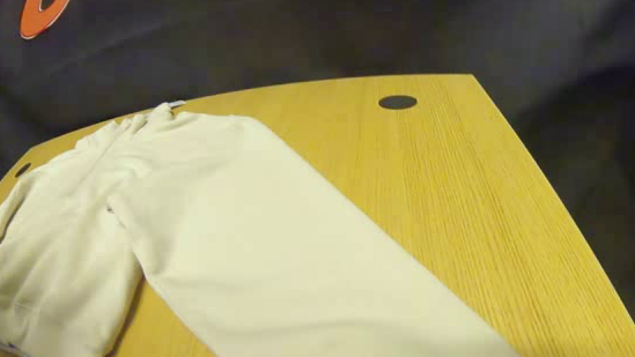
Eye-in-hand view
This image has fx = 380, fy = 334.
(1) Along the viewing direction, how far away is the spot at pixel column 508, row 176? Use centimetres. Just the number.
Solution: 28.4
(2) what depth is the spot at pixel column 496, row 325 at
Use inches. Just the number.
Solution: 6.4
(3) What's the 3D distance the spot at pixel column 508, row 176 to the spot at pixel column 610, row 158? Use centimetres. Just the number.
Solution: 55.7
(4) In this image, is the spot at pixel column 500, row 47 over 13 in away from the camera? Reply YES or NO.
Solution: YES
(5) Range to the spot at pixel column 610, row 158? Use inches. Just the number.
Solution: 24.1
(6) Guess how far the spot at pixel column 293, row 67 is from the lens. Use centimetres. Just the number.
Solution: 66.8
